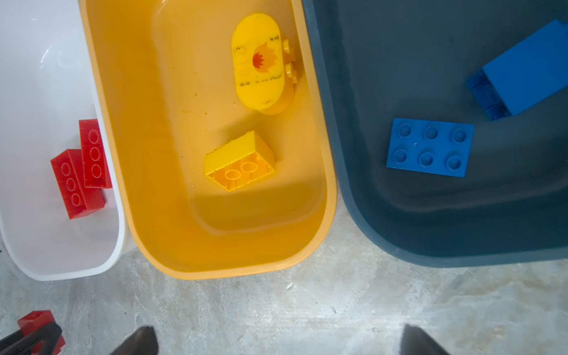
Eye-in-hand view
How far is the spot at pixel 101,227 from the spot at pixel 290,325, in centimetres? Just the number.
23
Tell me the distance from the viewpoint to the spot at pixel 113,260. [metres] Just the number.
0.22
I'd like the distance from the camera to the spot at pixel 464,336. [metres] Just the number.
0.20
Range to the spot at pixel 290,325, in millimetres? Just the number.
247
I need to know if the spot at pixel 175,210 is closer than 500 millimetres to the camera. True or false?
true
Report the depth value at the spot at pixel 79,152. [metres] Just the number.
0.29
